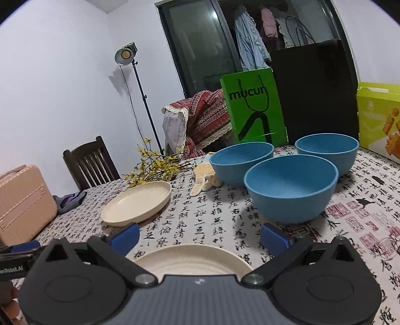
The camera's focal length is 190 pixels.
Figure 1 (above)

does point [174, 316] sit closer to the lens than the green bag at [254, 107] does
yes
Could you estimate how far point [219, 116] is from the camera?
approximately 111.3 cm
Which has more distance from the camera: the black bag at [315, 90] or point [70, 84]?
point [70, 84]
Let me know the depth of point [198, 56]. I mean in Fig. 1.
approximately 177.8 cm
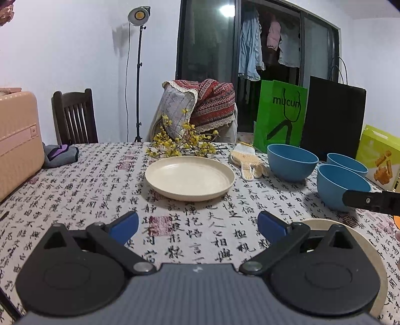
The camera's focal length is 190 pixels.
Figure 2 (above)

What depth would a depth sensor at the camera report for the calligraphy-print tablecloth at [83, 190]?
approximately 36.4 cm
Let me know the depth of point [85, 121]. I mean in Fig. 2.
approximately 100.0 cm
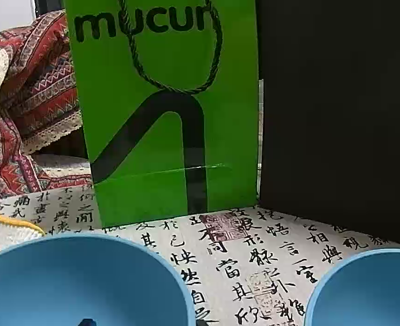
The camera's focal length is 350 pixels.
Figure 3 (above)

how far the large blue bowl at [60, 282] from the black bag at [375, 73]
approximately 30.7 cm
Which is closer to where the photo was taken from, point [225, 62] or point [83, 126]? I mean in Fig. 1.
point [83, 126]
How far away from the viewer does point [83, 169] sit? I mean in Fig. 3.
approximately 89.5 cm
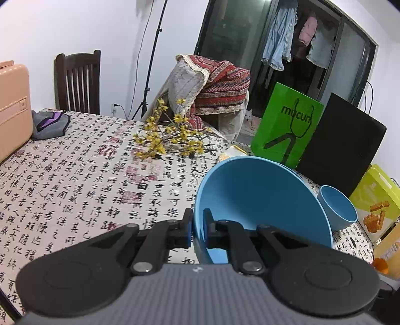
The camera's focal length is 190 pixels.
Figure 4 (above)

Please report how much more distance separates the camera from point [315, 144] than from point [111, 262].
approximately 53.1 cm
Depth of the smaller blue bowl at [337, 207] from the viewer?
approximately 46.0 cm
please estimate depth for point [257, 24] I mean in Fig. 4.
approximately 153.5 cm
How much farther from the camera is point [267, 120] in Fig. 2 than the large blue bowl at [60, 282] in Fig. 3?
45.9 cm
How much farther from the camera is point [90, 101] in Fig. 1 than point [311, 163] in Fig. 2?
78.7 cm
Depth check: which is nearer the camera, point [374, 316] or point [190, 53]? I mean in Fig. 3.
point [374, 316]
